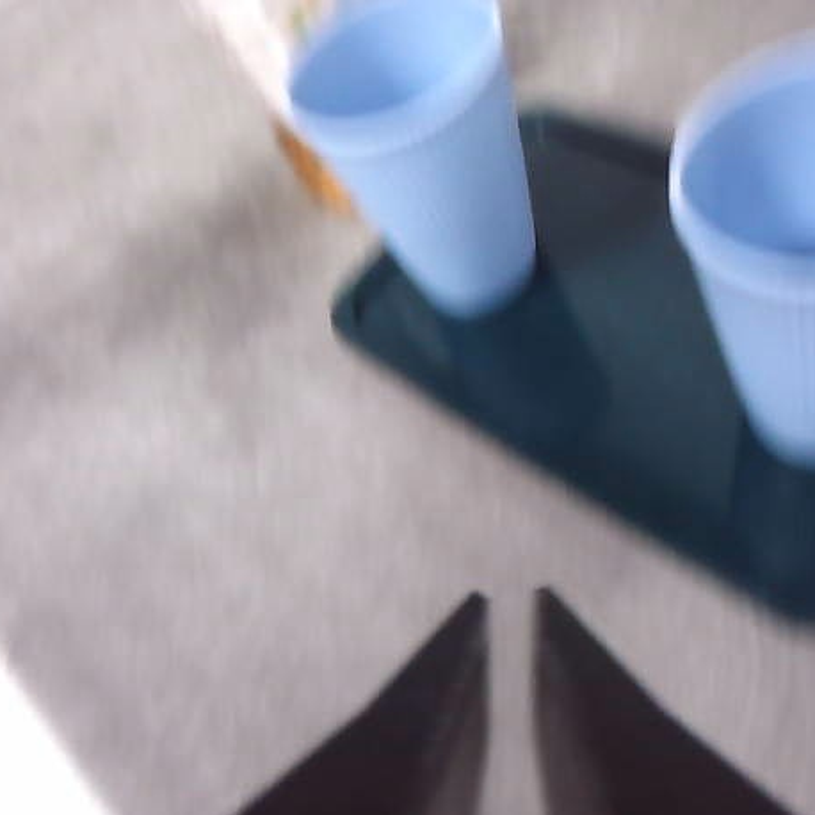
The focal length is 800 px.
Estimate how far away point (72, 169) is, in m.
0.529
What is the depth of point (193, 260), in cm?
44.4
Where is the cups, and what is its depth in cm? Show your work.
Pixel: (415, 153)
Endpoints: (331, 170), (520, 138)
Size in the image = sqrt((520 - 331)**2 + (170 - 138)**2) = 192 px
Physical size ~ 7.2 cm
Distance = focal length * physical size / size in the image = 800 * 7.2 / 192 = 30.0 cm
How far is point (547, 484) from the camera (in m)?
0.311
